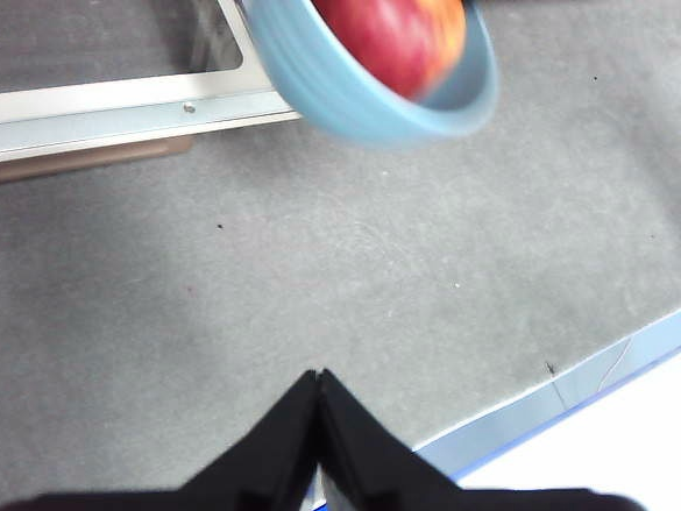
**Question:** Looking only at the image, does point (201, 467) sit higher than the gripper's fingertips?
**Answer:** No.

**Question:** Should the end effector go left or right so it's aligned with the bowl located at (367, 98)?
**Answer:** For the bowl located at (367, 98), it's right.

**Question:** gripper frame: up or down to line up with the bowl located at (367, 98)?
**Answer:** The gripper should go up.

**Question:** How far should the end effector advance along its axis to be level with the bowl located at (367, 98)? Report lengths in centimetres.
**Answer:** Around 12.4 centimetres forward.

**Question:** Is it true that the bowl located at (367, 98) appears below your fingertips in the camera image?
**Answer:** No.

